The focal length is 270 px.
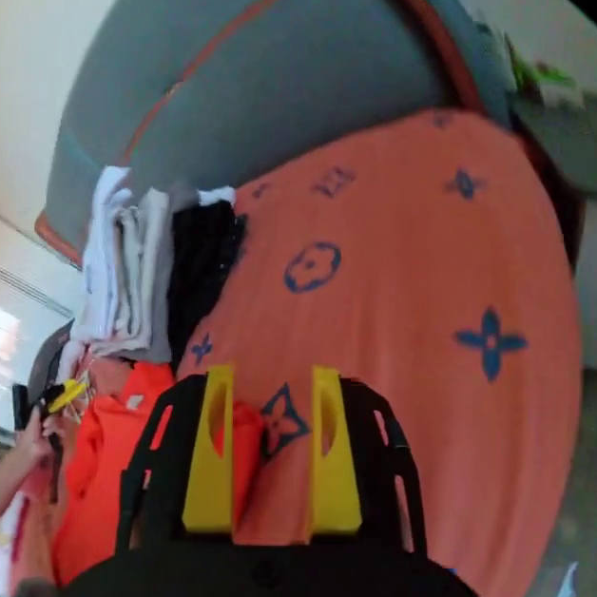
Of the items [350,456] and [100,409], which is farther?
[100,409]

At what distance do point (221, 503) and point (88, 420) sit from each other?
57.6cm

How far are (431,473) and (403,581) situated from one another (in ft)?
0.45

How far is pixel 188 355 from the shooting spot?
0.38m

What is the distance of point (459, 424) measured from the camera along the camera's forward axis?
0.15 metres

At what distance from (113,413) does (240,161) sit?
0.60m

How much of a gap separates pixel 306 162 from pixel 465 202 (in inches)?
13.19

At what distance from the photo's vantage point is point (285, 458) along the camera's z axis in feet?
0.65

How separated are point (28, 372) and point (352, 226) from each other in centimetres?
273.7

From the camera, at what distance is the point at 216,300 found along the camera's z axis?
16.44 inches

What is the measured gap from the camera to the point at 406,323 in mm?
216

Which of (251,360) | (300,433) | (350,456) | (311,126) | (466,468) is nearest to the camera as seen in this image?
(350,456)

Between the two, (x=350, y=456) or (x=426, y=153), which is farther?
(x=426, y=153)

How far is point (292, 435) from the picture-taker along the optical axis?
21.1 centimetres

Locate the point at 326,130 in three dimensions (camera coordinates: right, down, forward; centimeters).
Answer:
(6.5, -33.7, 49.8)

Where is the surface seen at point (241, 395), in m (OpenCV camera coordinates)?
(-0.061, 0.104, 0.271)

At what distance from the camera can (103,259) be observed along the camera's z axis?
12.01 inches

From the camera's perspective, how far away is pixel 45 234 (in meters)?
1.17

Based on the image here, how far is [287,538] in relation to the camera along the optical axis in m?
0.15

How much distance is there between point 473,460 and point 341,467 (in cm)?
13.0

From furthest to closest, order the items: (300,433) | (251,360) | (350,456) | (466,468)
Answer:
1. (251,360)
2. (300,433)
3. (466,468)
4. (350,456)

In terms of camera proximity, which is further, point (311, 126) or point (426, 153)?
point (311, 126)

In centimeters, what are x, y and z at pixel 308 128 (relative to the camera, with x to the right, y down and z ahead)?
(3.1, -34.7, 50.6)
